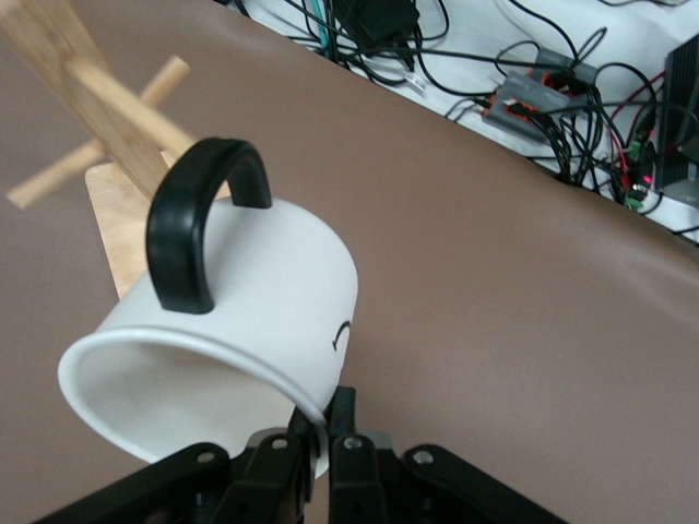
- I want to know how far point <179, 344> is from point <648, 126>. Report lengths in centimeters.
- ~75.3 centimeters
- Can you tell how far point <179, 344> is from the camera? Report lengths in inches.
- Depth: 4.4 inches.
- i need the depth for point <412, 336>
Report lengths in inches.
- I'd say 19.9 inches.
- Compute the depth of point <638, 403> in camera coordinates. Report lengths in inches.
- Roughly 22.1 inches from the viewpoint.
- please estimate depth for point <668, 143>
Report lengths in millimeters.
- 605 millimeters.
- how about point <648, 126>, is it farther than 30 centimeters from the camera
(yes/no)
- Yes
